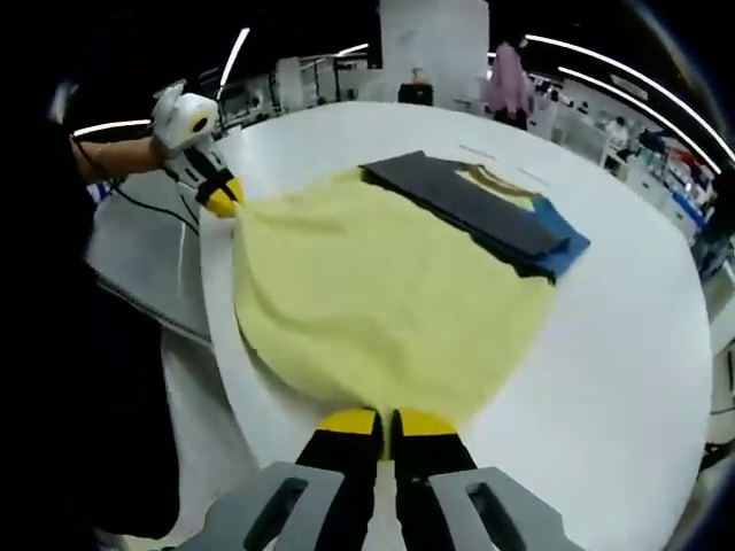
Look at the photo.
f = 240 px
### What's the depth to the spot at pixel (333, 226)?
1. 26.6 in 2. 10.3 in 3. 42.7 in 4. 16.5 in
2

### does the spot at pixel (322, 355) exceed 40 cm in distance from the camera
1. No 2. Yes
1

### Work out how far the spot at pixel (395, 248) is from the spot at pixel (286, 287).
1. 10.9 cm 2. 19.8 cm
1

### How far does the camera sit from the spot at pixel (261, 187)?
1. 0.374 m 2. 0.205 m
1

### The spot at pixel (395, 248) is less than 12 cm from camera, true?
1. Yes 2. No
2

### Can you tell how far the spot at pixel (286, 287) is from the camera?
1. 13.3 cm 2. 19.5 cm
2

